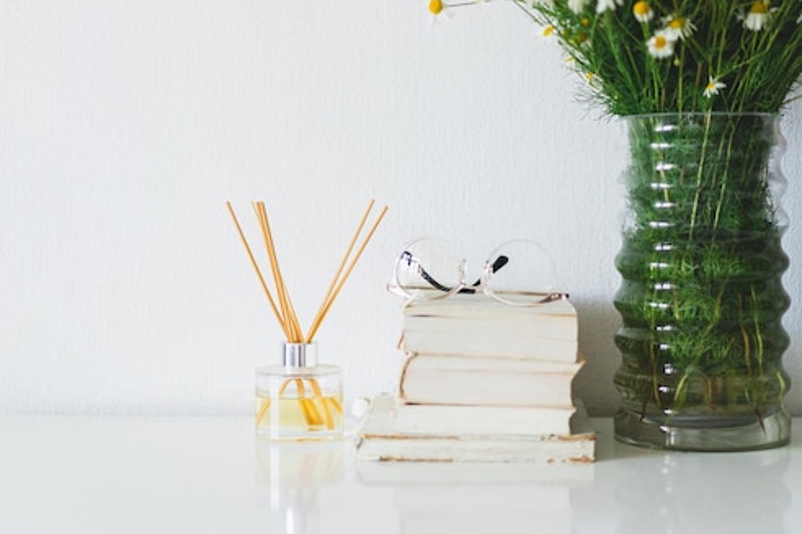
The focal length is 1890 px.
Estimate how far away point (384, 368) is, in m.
1.649
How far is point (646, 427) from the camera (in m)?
1.479
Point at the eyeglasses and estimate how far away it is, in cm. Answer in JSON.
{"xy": [495, 281], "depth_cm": 164.3}
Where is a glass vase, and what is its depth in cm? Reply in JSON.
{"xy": [703, 286], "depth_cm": 144.1}
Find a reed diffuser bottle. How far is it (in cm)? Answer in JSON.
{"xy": [299, 368], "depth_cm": 152.6}
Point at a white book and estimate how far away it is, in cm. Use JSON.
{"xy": [469, 445], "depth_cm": 143.3}
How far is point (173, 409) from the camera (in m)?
1.656
